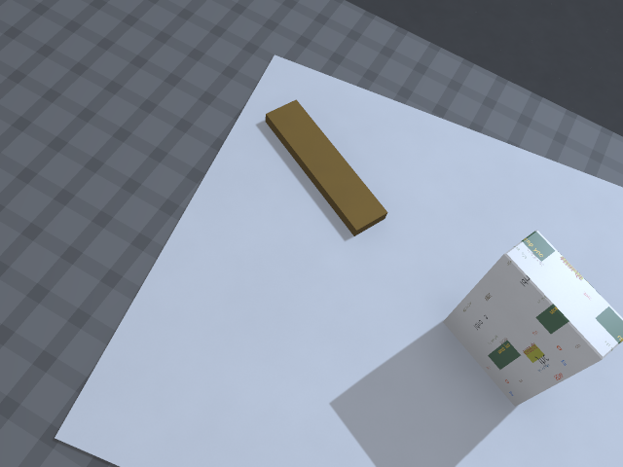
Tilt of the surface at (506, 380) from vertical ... 0 degrees
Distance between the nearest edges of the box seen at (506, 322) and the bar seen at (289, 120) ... 3.0 in
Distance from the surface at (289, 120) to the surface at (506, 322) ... 8.0 in
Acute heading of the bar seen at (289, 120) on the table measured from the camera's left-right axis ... 55 degrees
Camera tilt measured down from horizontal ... 61 degrees
